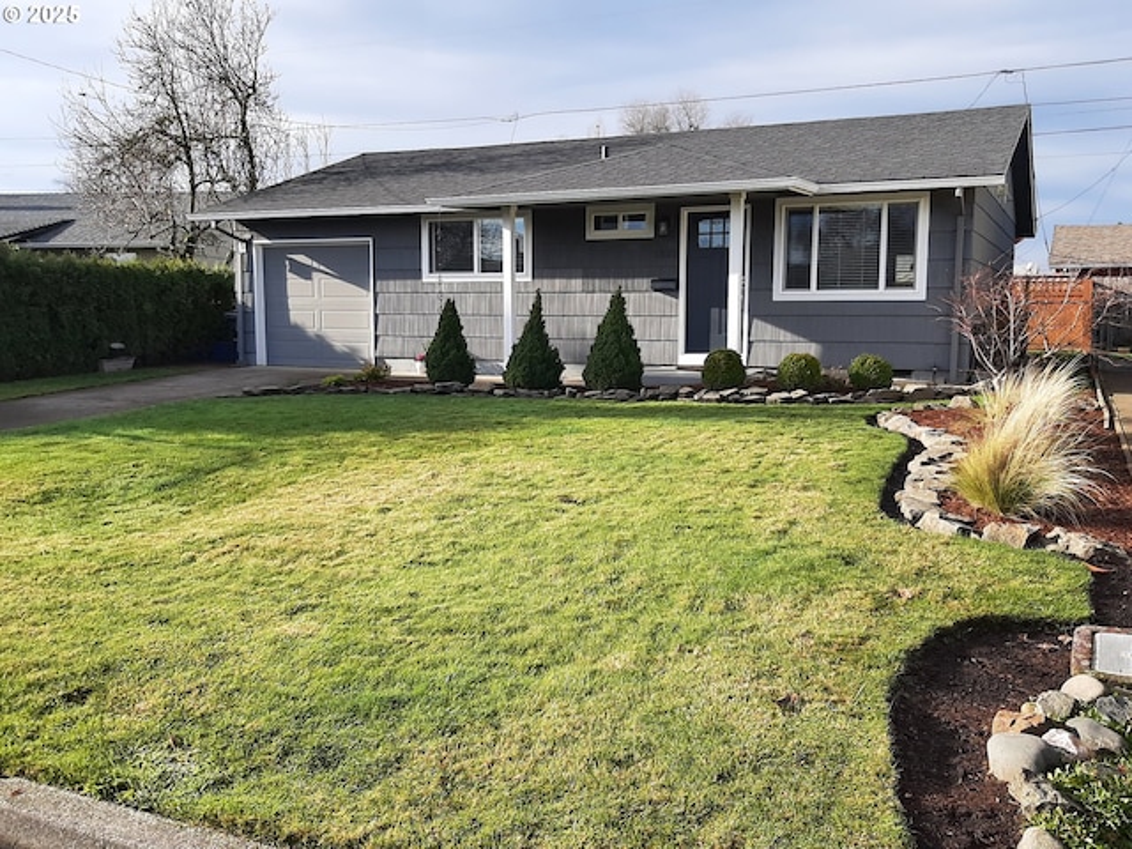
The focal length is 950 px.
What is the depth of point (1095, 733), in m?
2.938
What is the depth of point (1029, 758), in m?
2.840
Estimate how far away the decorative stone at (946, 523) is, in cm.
506.2
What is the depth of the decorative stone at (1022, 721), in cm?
311.1
